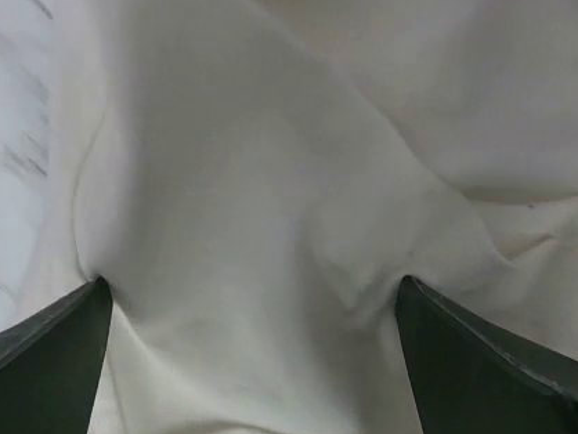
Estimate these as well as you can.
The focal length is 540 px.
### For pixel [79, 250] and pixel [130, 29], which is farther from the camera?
pixel [79, 250]

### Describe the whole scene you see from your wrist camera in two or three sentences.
A rumpled, pale cream item fills most of the view, with soft folds and creases running across it. Two dark gripper fingers reach in from the lower left and lower right corners. A strip of white surface with grey marbled streaks shows at the upper left.

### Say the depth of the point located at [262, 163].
roughly 144 millimeters

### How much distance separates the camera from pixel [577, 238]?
roughly 140 millimeters

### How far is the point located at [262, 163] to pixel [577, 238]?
roughly 83 millimeters

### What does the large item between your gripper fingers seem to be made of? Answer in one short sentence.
It seems to be made of soft, smooth fabric.

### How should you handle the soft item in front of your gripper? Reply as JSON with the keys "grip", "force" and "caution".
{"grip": "pinch a raised fold between both fingers", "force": "light but firm enough to prevent slipping", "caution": "lift slowly, as loose folds may drag or snag"}

